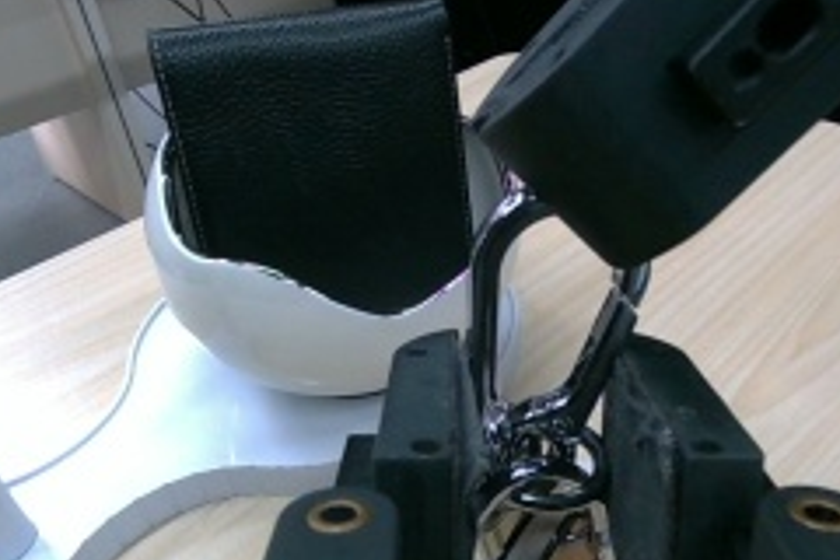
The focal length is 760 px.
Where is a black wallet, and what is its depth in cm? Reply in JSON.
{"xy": [309, 96], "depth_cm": 25.0}
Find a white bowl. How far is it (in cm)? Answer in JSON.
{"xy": [309, 348], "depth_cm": 24.4}
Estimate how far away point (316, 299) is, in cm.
23.1
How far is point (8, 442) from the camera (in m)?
0.31
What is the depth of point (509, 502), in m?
0.09
